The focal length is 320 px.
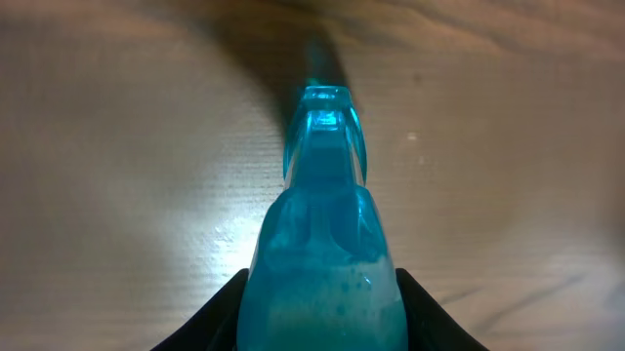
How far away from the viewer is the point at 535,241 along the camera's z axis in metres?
0.25

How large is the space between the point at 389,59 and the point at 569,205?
188 millimetres

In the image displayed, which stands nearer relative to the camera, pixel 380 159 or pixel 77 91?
pixel 77 91

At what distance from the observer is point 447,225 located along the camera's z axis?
0.735 ft

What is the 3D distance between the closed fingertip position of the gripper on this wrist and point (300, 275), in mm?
32

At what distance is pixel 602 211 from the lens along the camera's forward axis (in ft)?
0.82

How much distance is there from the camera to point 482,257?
241 mm

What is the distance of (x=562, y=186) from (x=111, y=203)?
0.30 m

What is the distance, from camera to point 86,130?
0.521 feet

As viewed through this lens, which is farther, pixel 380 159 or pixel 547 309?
pixel 547 309

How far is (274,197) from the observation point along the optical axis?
19.1 centimetres

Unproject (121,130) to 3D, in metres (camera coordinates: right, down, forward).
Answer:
(-0.100, -0.024, 0.162)

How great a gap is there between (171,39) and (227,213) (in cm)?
9.7

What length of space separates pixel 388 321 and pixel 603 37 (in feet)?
0.80

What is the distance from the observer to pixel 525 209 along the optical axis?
0.23m

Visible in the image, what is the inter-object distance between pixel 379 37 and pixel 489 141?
10.3 cm

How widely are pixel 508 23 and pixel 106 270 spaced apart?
0.911 feet

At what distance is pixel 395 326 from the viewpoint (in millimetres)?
66

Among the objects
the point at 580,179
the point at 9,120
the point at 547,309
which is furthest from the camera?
the point at 547,309

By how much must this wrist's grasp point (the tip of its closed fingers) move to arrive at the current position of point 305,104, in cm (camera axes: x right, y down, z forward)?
(-0.4, -7.2, 7.5)

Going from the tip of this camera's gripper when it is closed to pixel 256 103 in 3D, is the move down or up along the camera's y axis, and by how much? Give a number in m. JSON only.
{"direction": "up", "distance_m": 0.073}

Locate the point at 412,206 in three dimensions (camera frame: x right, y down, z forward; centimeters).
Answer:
(6.5, 2.0, 21.3)

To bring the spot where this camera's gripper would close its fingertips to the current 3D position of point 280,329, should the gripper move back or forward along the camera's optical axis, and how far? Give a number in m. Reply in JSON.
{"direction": "back", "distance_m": 0.032}

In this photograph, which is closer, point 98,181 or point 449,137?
point 98,181

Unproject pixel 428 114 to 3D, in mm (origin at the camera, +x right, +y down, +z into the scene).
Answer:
(69, -37, 193)

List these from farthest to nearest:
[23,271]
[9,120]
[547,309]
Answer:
[547,309] > [23,271] > [9,120]

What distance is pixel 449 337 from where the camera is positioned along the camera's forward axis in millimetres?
58
